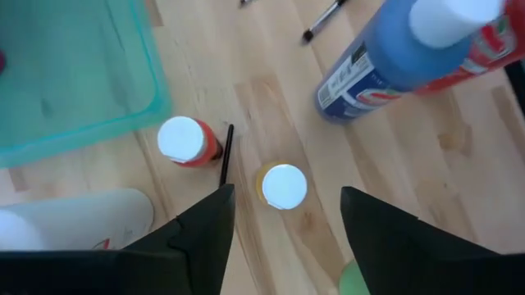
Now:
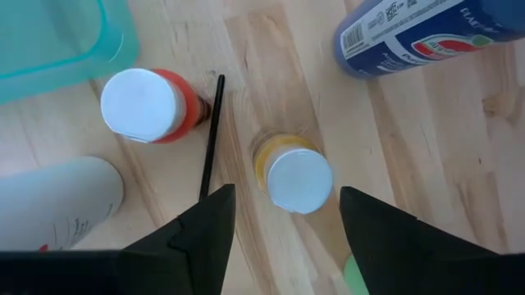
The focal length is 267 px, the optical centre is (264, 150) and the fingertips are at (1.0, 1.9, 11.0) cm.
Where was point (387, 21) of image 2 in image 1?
[340, 82]
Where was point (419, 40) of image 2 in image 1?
[359, 93]
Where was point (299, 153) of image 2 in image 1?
[284, 167]
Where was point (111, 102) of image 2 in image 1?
[165, 137]
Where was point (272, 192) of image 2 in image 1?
[266, 196]
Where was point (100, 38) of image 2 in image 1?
[154, 100]
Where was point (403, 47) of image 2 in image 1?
[352, 98]
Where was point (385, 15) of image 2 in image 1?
[338, 78]
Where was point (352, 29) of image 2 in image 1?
[323, 88]
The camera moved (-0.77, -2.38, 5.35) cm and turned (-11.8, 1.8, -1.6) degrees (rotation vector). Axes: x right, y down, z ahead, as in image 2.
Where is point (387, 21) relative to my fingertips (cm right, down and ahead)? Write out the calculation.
Match in image 1: (340, 82)
Lens distortion: small
Corrected for the turn = (340, 82) rotated by (11.8, -1.8, 1.6) degrees = (339, 22)
Disparity in x = 339 - 387 = -48 px
Pixels from centre = 339 - 264 = 75 px
Depth = (focal length * move right - pixels from centre * move ahead) / disparity = (267 * (-0.77) - 75 * 5.35) / (-48) = (-205.59 - 401.25) / (-48) = -606.84 / (-48) = 12.6 cm
Right of the camera = (x - centre x) * depth / focal length = (387 - 264) * 12.6 / 267 = 5.8 cm
Down from the camera = (y - centre y) * depth / focal length = (21 - 150) * 12.6 / 267 = -6.1 cm
Offset = (right, down, depth) - fingertips = (5.8, -6.1, 12.6) - (1.0, 1.9, 11.0) = (4.8, -8.0, 1.6) cm
Between the fingers? no
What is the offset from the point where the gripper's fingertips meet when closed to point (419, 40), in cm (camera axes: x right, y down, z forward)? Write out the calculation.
Match in image 1: (359, 93)
Lens distortion: small
Corrected for the turn = (359, 93) rotated by (11.8, -1.8, 1.6) degrees = (358, 36)
Disparity in x = 358 - 419 = -61 px
Pixels from centre = 358 - 264 = 94 px
Depth = (focal length * move right - pixels from centre * move ahead) / disparity = (267 * (-0.77) - 94 * 5.35) / (-61) = (-205.59 - 502.9) / (-61) = -708.49 / (-61) = 11.6 cm
Right of the camera = (x - centre x) * depth / focal length = (419 - 264) * 11.6 / 267 = 6.7 cm
Down from the camera = (y - centre y) * depth / focal length = (40 - 150) * 11.6 / 267 = -4.8 cm
Offset = (right, down, depth) - fingertips = (6.7, -4.8, 11.6) - (1.0, 1.9, 11.0) = (5.7, -6.7, 0.6) cm
Between the fingers? no
